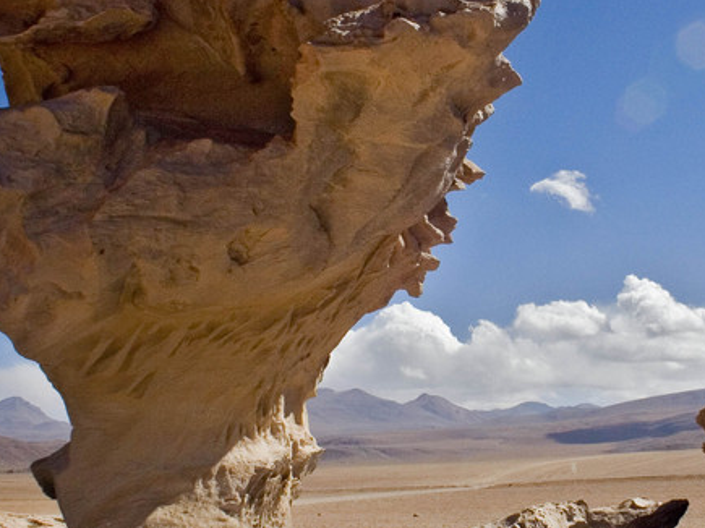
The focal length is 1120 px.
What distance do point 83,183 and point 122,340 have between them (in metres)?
1.38

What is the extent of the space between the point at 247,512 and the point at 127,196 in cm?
309

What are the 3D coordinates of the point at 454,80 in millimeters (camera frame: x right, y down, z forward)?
(812, -1464, 8872)

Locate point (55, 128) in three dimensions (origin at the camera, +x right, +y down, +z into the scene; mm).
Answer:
(-2341, -1084, 9287)

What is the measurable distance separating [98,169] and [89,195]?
271 millimetres

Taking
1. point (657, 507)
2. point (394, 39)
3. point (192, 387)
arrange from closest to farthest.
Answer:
point (394, 39) → point (192, 387) → point (657, 507)

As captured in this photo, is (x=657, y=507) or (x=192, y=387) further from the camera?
(x=657, y=507)

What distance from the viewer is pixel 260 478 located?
10379 millimetres

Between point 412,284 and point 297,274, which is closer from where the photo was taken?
point 297,274

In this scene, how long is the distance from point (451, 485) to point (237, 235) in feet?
123

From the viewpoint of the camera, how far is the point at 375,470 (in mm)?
74259

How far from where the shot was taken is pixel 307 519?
23.1 meters

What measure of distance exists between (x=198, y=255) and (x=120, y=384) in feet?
5.23

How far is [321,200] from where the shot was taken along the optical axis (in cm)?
925

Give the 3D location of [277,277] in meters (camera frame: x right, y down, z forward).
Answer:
(-0.59, 0.11, 9.30)

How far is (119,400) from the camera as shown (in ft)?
32.9

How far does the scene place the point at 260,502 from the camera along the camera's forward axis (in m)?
10.5

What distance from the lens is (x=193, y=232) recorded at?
9.05 metres

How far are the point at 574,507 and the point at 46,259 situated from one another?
5773 mm

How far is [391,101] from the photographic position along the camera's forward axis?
349 inches

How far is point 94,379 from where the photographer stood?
9.93 m

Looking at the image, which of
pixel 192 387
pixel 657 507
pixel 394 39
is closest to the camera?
pixel 394 39
